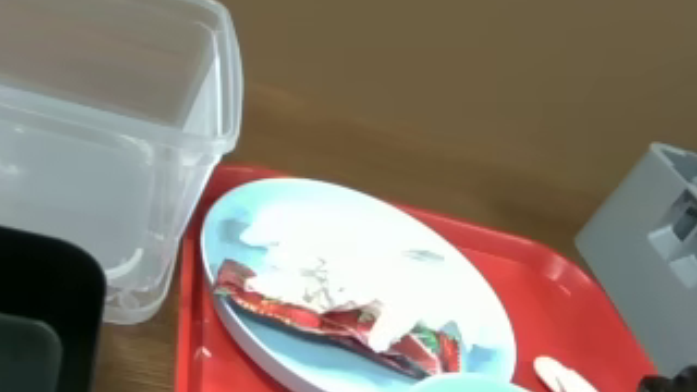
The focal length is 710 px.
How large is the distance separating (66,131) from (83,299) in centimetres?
7.2

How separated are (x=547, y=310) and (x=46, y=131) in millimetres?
347

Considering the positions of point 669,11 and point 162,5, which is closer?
point 162,5

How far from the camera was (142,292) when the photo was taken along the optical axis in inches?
13.20

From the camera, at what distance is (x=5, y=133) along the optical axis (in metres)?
0.277

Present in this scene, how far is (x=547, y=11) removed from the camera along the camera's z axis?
0.619 meters

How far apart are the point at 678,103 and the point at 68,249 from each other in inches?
23.73

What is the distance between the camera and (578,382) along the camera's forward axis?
41.3cm

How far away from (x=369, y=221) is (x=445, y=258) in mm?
54

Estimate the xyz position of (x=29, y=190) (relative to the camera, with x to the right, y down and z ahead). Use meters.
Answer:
(-0.142, -0.002, 0.304)

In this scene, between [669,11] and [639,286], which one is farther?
[669,11]

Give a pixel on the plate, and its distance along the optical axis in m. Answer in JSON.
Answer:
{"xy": [458, 288], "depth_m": 0.438}

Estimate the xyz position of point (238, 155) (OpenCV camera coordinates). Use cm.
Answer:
(-7.9, -2.9, 49.5)

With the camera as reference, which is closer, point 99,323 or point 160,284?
point 99,323

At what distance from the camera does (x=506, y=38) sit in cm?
62.8

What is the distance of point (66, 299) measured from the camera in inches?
11.70

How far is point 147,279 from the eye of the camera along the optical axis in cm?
33.9

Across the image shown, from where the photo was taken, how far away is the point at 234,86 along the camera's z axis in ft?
1.102
